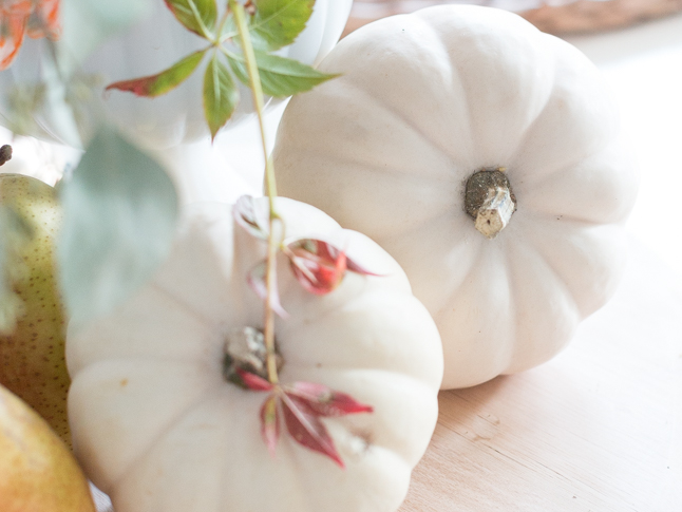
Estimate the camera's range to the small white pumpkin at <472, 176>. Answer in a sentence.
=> Judging by eye, the small white pumpkin at <472, 176> is 555 mm from the camera.
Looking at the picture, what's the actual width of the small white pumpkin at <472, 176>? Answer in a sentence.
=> The small white pumpkin at <472, 176> has a width of 93 mm.
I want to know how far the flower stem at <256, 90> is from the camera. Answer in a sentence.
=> The flower stem at <256, 90> sits 475 mm from the camera.
